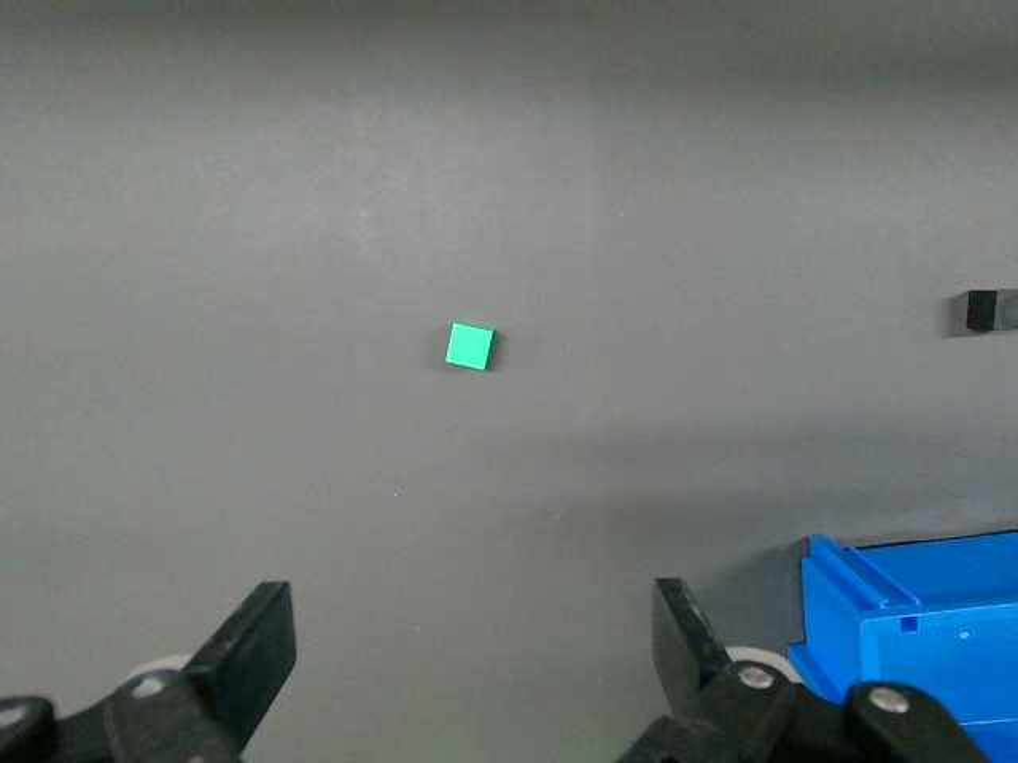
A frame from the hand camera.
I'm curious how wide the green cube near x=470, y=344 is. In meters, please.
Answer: 0.039 meters
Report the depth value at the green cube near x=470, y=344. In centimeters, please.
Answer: 54.4 centimeters
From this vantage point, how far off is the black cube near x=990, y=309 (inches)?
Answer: 21.0 inches
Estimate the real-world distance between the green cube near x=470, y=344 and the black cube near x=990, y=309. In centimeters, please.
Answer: 45.6 centimeters
